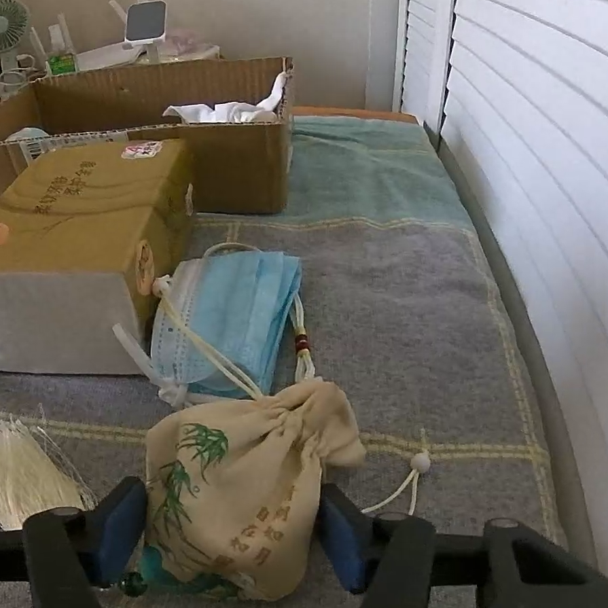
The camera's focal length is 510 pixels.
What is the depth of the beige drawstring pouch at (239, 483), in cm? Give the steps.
Physical size ≈ 4.6 cm
Opposite edges: (145, 472), (320, 493)
Size in pixels = √((320 - 145)² + (493 - 472)²) = 176 px
Depth = focal length · physical size / size in pixels = 510 · 4.6 / 176 = 13.3 cm
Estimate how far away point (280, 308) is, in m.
0.211
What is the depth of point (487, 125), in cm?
29.6
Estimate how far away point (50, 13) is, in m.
0.789
